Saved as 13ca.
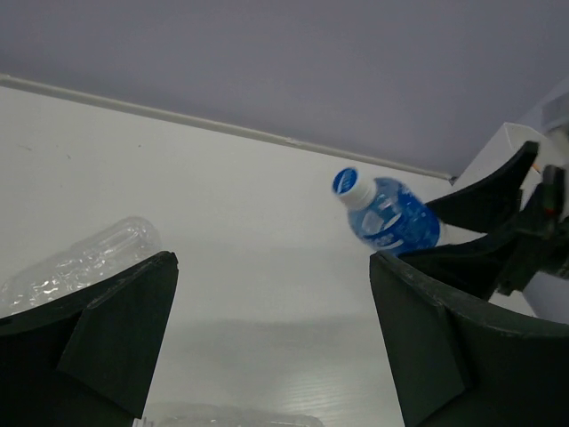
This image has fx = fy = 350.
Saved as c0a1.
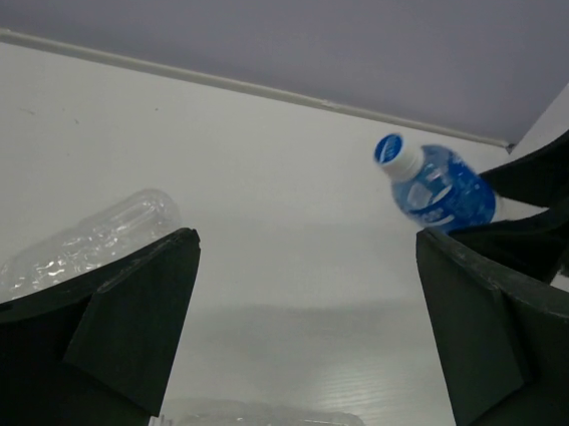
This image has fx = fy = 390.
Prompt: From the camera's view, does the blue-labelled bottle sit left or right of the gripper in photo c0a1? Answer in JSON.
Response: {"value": "right"}

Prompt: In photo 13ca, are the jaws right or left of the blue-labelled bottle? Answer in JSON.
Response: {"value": "left"}

